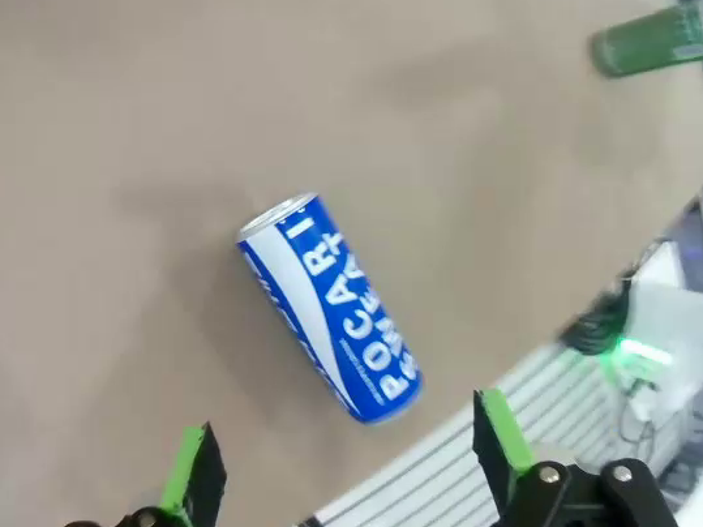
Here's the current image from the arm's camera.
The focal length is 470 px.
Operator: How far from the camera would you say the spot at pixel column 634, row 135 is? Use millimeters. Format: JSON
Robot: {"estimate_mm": 479}
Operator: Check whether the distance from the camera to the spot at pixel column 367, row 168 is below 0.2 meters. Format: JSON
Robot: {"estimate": false}
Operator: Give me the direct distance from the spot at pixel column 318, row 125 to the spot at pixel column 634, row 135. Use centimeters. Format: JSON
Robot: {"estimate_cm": 40.8}
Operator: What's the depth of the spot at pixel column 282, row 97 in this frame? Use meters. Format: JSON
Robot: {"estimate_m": 0.280}
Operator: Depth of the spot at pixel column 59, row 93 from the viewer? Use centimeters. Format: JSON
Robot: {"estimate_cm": 21.7}
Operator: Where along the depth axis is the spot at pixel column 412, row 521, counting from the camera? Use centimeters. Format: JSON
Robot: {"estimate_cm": 51.0}
